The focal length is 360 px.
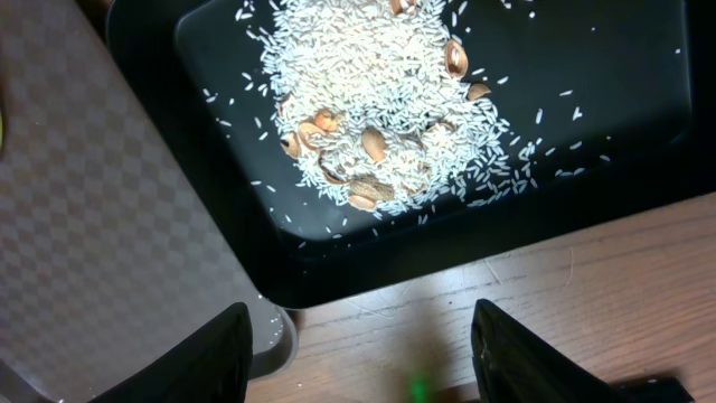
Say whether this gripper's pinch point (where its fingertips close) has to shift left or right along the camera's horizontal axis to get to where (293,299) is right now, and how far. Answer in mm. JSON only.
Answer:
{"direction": "left", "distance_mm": 38}

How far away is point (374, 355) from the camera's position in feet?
0.95

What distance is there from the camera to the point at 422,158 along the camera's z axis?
0.705 feet

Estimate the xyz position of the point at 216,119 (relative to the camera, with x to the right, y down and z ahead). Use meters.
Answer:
(-0.084, -0.049, 0.220)

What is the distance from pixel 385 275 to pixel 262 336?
0.13 meters

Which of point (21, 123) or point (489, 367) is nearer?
point (489, 367)

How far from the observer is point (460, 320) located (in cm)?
26.8

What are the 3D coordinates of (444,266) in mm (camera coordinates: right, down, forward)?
(51, 38, 203)

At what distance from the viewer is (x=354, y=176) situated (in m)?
0.22

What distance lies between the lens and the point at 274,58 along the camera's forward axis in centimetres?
20.2

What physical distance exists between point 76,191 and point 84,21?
114 millimetres

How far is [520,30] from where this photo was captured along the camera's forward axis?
0.18m

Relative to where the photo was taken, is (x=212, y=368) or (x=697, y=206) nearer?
(x=212, y=368)

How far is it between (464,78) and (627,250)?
157mm

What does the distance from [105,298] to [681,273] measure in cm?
42.0

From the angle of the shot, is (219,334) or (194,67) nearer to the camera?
(219,334)

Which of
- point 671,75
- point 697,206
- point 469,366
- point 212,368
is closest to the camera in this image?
point 212,368

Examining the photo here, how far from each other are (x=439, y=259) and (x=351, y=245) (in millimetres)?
63

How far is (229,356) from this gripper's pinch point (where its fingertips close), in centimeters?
3.1

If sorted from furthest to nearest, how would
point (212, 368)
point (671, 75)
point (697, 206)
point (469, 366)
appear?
point (469, 366) > point (697, 206) > point (671, 75) > point (212, 368)

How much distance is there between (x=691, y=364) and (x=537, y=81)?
25.0 cm

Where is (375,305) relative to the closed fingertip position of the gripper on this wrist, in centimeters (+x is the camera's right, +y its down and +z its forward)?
(1.6, 4.3, 17.4)

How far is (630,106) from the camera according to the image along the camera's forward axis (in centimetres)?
19.5

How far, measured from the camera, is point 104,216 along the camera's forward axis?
10.09 inches

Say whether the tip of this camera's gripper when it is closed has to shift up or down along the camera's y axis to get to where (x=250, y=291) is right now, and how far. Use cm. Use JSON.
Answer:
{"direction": "down", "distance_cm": 3.4}

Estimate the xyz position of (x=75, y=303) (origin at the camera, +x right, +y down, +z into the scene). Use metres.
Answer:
(-0.228, 0.085, 0.294)

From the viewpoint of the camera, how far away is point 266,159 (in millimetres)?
227
